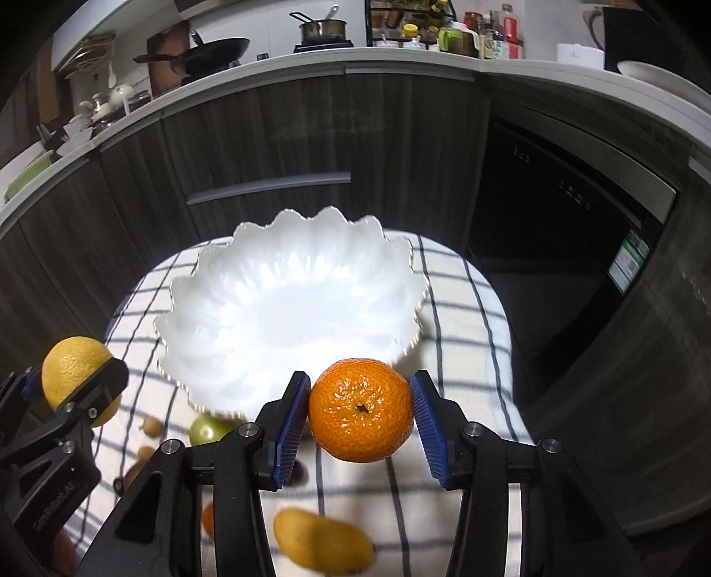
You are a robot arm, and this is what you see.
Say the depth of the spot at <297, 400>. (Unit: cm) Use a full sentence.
Measured from the camera, the spot at <297, 400> is 9.4 cm away.
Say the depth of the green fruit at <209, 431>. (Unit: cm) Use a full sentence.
Measured from the camera, the green fruit at <209, 431> is 18.3 cm away.
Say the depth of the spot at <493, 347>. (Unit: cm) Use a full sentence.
Measured from the camera, the spot at <493, 347> is 27.3 cm away.
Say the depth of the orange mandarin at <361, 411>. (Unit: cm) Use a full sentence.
Measured from the camera, the orange mandarin at <361, 411> is 9.5 cm away.
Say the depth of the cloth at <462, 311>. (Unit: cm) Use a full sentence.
Measured from the camera, the cloth at <462, 311> is 31.1 cm away.
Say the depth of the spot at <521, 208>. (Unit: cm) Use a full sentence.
Measured from the camera, the spot at <521, 208> is 52.6 cm away.
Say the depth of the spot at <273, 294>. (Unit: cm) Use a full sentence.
The z-distance from the camera to the spot at <273, 294> is 33.5 cm.
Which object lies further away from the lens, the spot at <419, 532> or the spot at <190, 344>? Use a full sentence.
Given the spot at <419, 532> and the spot at <190, 344>, the farther one from the lens is the spot at <190, 344>.
